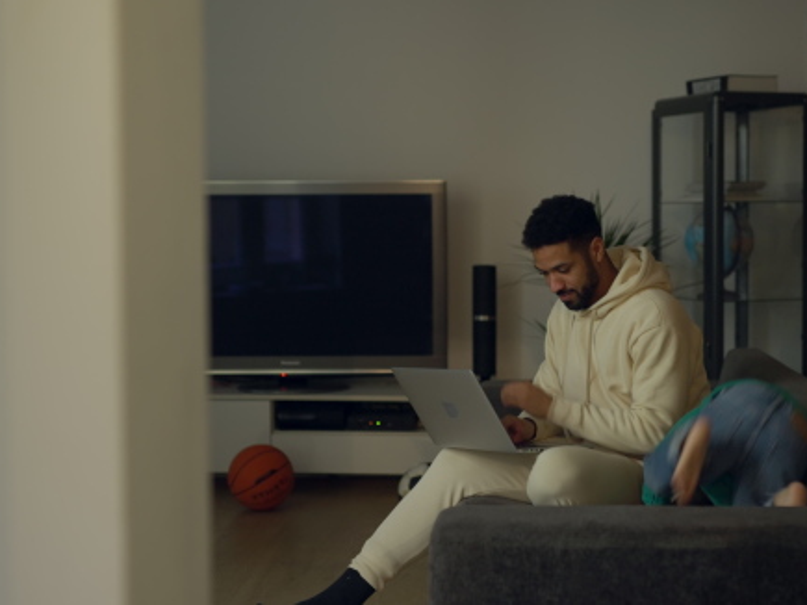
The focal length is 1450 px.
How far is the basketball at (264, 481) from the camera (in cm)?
549.6
